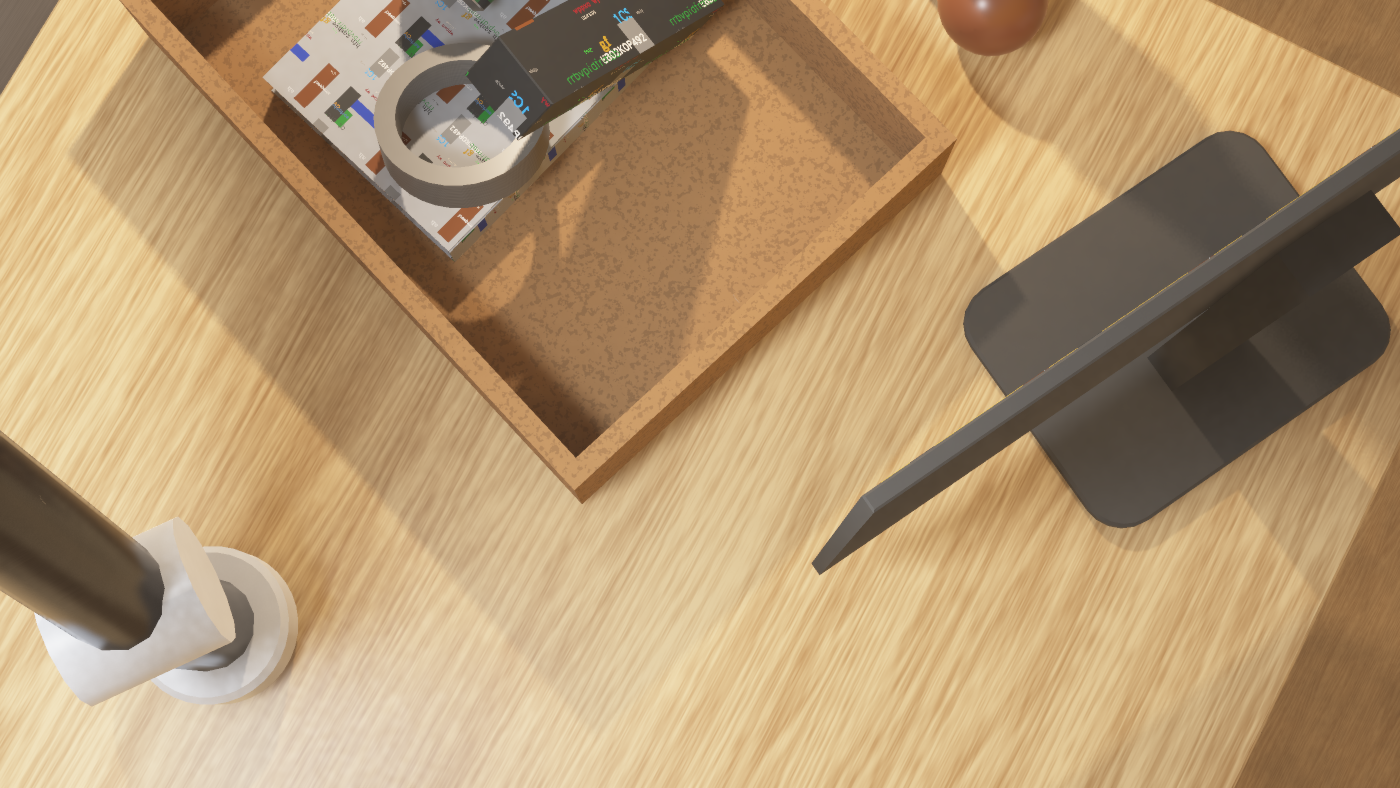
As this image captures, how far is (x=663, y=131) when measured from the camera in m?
1.216

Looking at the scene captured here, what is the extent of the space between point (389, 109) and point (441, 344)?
14.6 cm

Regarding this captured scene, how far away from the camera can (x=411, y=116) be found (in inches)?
46.86

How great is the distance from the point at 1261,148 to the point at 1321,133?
0.044 m

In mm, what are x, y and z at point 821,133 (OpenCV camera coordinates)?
(75, -161, 1216)

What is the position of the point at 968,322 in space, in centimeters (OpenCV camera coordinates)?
(16.2, -4.3, 119.0)

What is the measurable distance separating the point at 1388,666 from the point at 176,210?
1.373 metres

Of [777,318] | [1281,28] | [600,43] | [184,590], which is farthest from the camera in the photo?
[1281,28]

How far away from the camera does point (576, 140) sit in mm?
1215

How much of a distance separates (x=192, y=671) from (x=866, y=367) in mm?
434

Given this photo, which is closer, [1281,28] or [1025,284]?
[1025,284]

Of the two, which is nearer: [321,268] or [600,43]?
[600,43]

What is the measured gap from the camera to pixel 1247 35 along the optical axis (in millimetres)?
1230

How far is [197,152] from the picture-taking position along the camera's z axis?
121.7cm

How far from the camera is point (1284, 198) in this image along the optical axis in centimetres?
120.3

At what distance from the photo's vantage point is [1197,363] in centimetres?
111.2

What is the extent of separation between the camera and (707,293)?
120.0 cm

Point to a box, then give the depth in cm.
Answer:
[578,54], 108.3 cm
